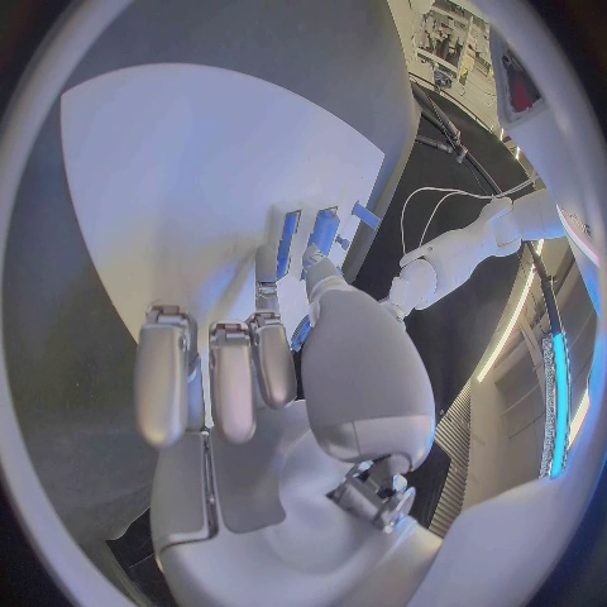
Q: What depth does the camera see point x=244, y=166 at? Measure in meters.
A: 0.082
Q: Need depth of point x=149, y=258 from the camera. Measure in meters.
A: 0.063
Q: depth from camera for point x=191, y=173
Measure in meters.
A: 0.061
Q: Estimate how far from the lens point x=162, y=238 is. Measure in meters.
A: 0.064
